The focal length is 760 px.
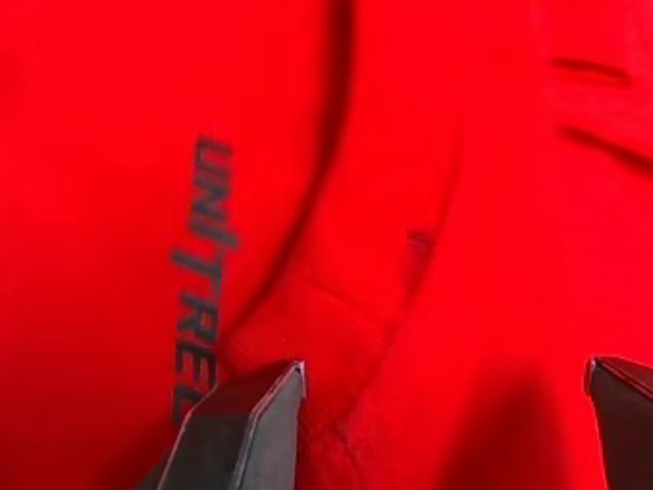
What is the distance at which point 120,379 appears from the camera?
9.8 cm

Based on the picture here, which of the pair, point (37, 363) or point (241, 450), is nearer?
point (241, 450)

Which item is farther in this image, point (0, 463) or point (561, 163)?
point (561, 163)

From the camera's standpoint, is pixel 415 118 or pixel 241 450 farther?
pixel 415 118

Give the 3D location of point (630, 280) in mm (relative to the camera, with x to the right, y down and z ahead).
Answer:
(53, 6, 128)

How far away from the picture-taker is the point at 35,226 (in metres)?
0.106

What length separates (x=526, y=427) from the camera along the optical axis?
10.0 centimetres

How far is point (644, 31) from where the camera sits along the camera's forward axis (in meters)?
0.162

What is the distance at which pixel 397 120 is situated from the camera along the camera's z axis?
0.120 meters

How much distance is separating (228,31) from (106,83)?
0.85 inches

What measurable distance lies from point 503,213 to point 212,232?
4.5 centimetres

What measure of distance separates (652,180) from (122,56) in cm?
9.7

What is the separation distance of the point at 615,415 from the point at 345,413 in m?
0.033

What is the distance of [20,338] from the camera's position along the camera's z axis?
0.325 feet

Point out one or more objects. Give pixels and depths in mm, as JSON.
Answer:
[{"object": "collar", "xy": [368, 292], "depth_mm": 104}]

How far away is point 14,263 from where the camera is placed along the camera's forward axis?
0.103 m

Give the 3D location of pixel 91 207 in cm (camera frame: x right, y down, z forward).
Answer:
(-3.2, -0.5, 10.8)

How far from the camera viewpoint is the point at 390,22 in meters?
0.129
